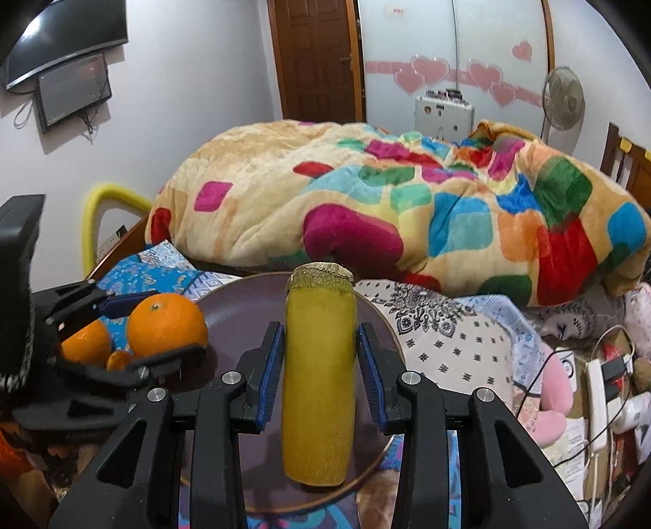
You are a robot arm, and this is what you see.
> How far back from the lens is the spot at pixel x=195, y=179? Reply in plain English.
In camera coordinates, the spot at pixel x=195, y=179 has a depth of 0.572m.
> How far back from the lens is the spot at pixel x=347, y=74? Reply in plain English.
In camera coordinates, the spot at pixel x=347, y=74 has a depth of 1.896m.
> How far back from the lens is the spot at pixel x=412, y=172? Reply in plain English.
In camera coordinates, the spot at pixel x=412, y=172 has a depth of 0.513m.
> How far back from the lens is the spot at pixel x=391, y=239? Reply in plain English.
In camera coordinates, the spot at pixel x=391, y=239 has a depth of 0.358m.
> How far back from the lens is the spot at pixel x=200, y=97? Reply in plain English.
In camera coordinates, the spot at pixel x=200, y=97 has a depth of 1.347m.
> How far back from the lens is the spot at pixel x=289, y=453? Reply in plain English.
In camera coordinates, the spot at pixel x=289, y=453 has a depth of 0.090m.
